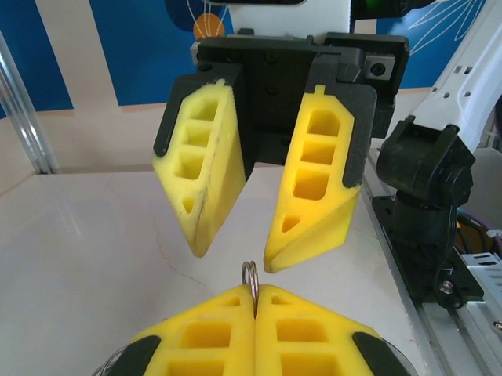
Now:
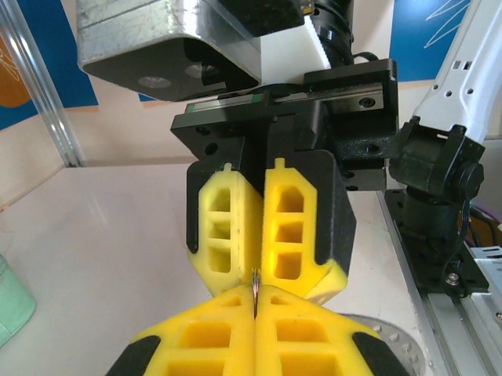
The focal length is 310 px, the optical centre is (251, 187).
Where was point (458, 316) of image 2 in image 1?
[454, 326]
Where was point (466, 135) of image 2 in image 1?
[458, 135]
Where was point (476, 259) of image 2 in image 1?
[468, 266]
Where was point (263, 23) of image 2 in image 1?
moved
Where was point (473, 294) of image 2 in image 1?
[468, 302]
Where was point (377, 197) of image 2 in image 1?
[365, 204]
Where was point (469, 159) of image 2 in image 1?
[458, 163]
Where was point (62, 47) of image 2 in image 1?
[35, 47]
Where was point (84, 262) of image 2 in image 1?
[50, 275]
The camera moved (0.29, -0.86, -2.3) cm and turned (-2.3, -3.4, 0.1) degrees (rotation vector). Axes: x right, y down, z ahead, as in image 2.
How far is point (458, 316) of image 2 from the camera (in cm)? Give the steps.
In image 1: (454, 326)
Lens distortion: small
Corrected for the turn = (454, 326) rotated by (2.3, 3.4, -0.1) degrees = (478, 316)
Shift in x = 478 - 458 = 20 px
Pixels from centre = 478 - 251 = 227 px
Depth = (focal length * move right - pixels from centre * move ahead) / shift = (310 * 0.29 - 227 * (-2.3)) / 20 = (89.9 - (-522.1)) / 20 = 612 / 20 = 30.6 cm
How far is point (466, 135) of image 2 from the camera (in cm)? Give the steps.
In image 1: (458, 135)
Lens distortion: small
Corrected for the turn = (458, 135) rotated by (2.3, 3.4, -0.1) degrees = (487, 119)
Shift in x = 487 - 466 = 21 px
Pixels from centre = 487 - 251 = 236 px
Depth = (focal length * move right - pixels from centre * move ahead) / shift = (310 * 0.29 - 236 * (-2.3)) / 21 = (89.9 - (-542.8)) / 21 = 632.7 / 21 = 30.1 cm
